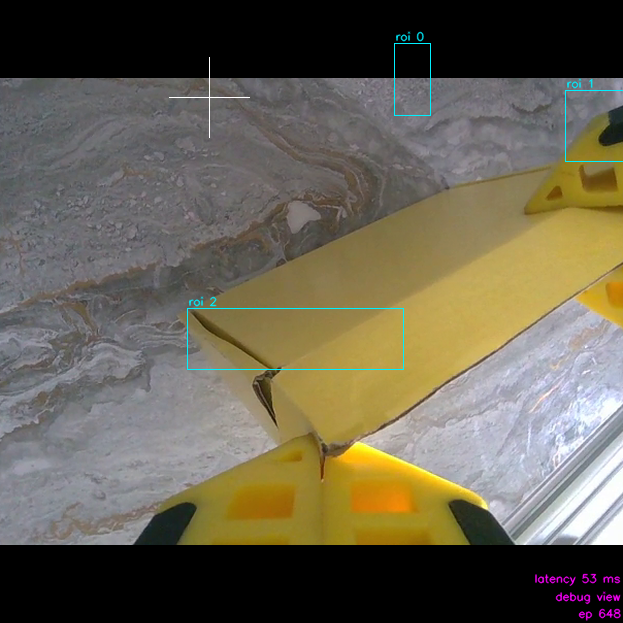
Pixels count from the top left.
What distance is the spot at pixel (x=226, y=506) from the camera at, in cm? Looks like 6.4cm.
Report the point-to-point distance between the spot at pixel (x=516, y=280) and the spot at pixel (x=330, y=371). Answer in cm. About 6.1cm.
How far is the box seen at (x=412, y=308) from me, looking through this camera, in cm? Roughly 11.2cm.
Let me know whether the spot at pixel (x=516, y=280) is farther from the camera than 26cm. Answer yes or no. No
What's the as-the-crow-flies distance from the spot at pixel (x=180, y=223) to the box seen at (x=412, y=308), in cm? My estimate is 15.9cm.
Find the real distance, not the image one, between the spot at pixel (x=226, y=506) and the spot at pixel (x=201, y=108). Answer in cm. ~22.1cm
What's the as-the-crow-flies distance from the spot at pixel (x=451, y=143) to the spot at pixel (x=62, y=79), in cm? Approximately 23.8cm.
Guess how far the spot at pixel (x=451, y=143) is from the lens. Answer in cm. Looks like 28.1cm.
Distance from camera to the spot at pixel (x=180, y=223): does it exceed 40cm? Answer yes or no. No
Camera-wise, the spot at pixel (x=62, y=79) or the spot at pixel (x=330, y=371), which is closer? The spot at pixel (x=330, y=371) is in front.
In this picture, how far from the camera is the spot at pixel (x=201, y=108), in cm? I'd say 22.4cm.
